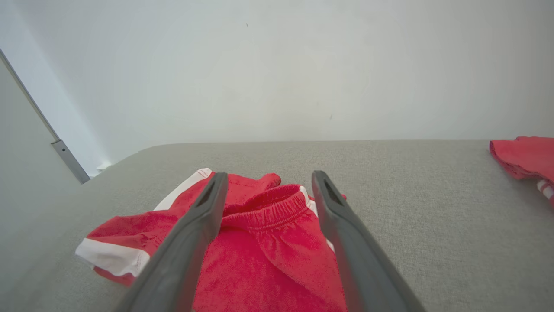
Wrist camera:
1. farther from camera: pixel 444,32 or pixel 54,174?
pixel 54,174
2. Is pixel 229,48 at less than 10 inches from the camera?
nope
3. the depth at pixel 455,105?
17.7 inches
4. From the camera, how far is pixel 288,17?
18.9 inches
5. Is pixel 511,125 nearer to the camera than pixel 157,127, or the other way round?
pixel 511,125
